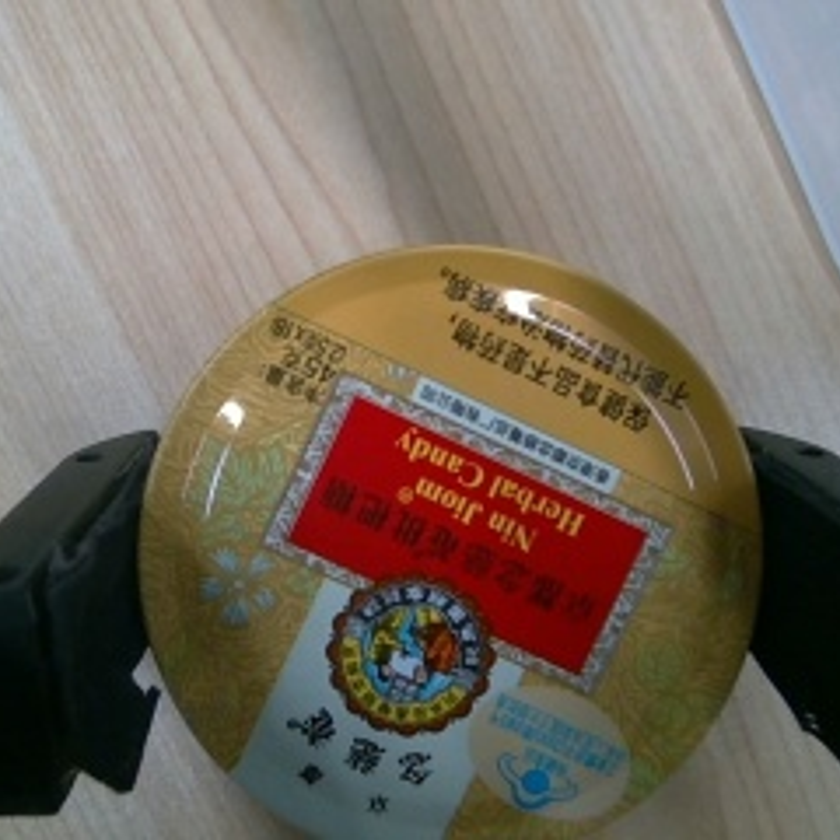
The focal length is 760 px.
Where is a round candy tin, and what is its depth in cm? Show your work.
Position in the image: (453, 530)
Endpoints: (141, 542), (757, 542)
Apparent span = 757 − 141 = 616 px
Real span ≈ 6.5 cm
Depth = focal length × real span / apparent span = 760 × 6.5 / 616 = 8.0 cm
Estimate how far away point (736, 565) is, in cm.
8.0
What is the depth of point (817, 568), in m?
0.08
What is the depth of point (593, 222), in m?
0.11
